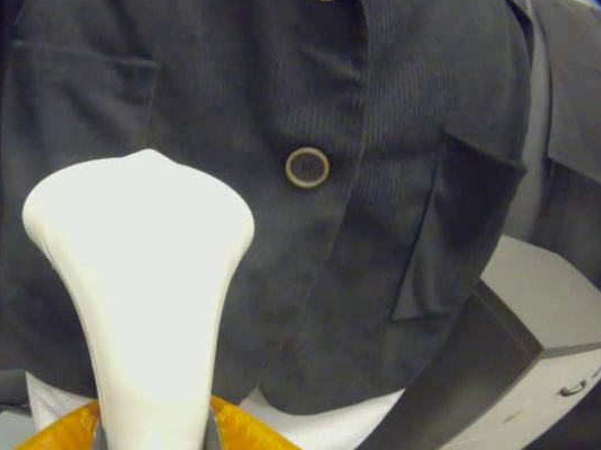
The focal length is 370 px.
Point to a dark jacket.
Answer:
(220, 70)

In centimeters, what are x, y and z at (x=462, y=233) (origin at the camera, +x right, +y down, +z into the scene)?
(11.2, 0.3, 22.7)

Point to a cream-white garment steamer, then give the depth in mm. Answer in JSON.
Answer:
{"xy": [146, 319], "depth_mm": 108}

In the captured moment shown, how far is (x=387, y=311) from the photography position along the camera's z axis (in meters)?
0.231

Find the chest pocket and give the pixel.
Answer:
(84, 87)

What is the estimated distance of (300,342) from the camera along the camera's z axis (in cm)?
21.5

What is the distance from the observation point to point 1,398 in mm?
774

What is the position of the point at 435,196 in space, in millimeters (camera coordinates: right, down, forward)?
(85, -21, 212)

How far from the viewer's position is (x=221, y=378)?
193 mm

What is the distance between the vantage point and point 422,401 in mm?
302

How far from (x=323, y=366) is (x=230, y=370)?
0.208ft

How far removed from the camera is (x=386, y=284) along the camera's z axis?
0.224 metres

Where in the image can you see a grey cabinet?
[541, 342]

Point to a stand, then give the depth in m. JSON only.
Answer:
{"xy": [333, 432], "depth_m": 0.260}

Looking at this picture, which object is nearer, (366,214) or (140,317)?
(140,317)

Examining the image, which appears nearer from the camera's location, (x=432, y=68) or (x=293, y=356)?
(x=432, y=68)

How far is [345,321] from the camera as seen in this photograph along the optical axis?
0.736 feet

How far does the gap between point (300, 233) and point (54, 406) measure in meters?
0.211

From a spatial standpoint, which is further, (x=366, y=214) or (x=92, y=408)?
(x=366, y=214)

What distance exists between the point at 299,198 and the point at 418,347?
0.559 ft

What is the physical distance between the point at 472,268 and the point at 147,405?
229 mm

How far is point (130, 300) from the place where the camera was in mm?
108
